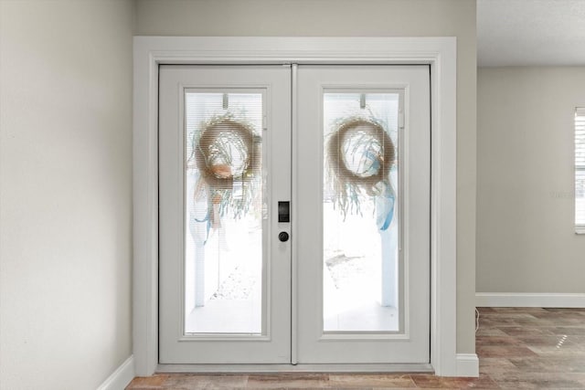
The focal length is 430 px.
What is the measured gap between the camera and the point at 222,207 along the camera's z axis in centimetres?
284

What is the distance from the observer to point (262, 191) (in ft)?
9.33

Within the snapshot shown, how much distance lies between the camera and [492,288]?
184 inches

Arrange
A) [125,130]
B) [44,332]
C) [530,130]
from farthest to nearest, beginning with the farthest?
1. [530,130]
2. [125,130]
3. [44,332]

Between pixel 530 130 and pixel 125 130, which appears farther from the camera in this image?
pixel 530 130

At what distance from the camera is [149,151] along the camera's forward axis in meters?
2.74

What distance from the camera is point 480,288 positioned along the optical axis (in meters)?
4.66

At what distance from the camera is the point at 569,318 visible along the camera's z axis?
4234 millimetres

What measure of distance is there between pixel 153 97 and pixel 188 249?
1009 millimetres

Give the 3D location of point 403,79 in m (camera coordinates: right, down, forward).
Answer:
(0.72, -0.75, 2.83)

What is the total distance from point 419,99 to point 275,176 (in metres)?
1.06

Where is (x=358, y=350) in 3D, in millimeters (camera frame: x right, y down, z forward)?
(434, 1018, 2844)

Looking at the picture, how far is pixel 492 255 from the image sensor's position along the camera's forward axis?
15.3 feet

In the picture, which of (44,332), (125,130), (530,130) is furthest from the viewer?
(530,130)

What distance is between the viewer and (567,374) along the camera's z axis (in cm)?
285

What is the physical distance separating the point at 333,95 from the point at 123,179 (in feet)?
4.65

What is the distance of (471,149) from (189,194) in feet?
6.02

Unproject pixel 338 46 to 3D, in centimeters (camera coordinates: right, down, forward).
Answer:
(29, -94, 275)

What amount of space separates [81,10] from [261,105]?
115cm

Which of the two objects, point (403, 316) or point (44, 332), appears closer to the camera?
point (44, 332)

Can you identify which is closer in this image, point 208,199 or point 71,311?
point 71,311

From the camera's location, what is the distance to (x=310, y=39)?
2752 millimetres

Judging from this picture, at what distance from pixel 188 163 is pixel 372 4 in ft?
5.12
